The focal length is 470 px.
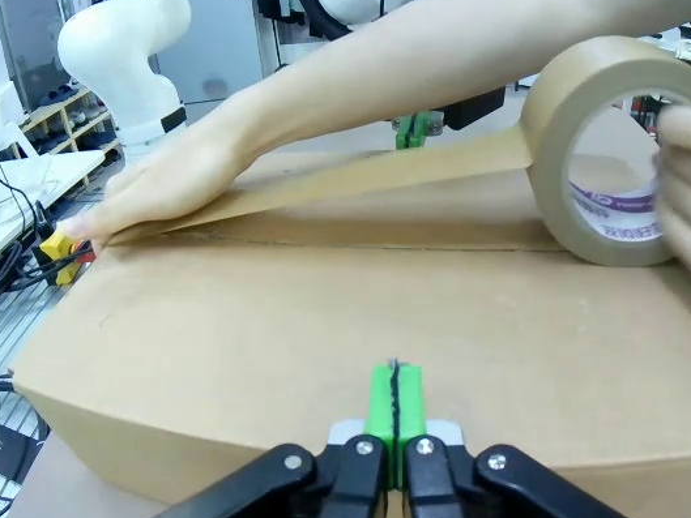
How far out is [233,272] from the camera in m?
0.244

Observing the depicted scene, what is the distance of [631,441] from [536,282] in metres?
0.092

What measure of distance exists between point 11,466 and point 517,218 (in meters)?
0.562

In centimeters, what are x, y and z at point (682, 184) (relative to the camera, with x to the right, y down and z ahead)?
(15.8, -3.6, 17.8)

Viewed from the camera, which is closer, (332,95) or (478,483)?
(478,483)

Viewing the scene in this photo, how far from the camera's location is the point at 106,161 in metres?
3.090

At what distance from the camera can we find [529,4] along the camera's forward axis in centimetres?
23.0

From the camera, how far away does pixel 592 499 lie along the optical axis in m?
0.076

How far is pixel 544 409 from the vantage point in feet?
0.515

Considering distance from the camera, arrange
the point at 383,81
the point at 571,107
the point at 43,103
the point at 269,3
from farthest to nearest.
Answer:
the point at 269,3 > the point at 43,103 > the point at 383,81 > the point at 571,107

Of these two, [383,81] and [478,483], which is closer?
[478,483]

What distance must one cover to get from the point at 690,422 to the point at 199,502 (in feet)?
0.562

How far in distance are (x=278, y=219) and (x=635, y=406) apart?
21.5cm

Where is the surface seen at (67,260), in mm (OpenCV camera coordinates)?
(-439, 1, 649)

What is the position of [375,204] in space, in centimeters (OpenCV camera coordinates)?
(1.8, -3.3, 28.1)

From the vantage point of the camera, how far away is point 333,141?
639 millimetres

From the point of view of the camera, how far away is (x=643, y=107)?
2.196 m

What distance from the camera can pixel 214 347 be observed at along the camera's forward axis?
201 mm

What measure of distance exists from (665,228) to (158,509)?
320 millimetres

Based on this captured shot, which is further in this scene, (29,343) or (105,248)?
(105,248)

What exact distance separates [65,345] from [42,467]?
0.441ft

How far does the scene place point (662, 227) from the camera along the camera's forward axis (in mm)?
195

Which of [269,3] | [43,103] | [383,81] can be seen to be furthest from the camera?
[269,3]
